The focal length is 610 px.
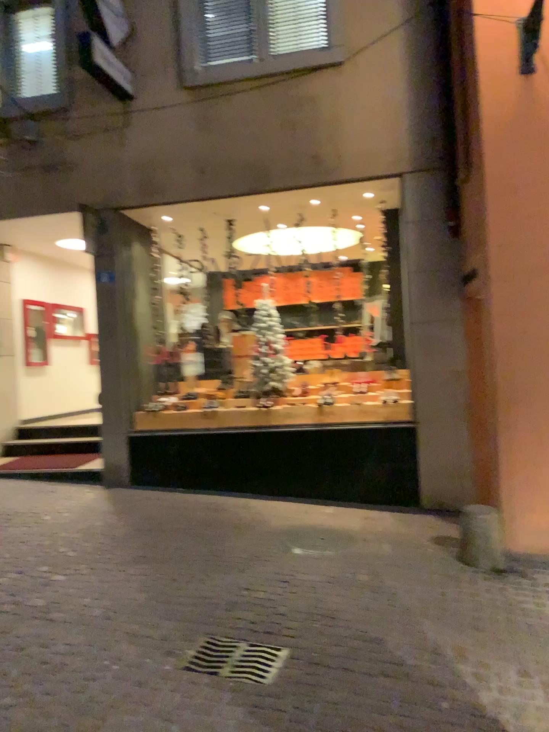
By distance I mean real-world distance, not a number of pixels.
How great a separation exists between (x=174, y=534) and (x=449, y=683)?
264 cm

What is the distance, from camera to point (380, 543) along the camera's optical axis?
4.91m

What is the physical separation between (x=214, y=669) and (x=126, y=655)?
0.48 m

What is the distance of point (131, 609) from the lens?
3.63m

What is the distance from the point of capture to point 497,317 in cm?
488

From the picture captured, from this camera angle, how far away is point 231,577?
4141 millimetres

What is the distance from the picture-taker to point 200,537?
493 cm

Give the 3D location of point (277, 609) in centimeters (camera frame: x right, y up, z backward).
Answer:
(2, -152, -368)

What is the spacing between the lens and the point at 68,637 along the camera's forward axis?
3254 millimetres

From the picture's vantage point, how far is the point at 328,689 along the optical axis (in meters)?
2.82

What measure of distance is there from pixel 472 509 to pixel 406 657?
182 cm

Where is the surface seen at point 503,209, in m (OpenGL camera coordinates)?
(1.82, 1.18, -4.82)

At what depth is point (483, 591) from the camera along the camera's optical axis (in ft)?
13.3

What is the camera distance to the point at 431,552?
15.6 feet

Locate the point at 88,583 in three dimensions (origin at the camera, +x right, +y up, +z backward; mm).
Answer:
(-1209, -1476, -3980)
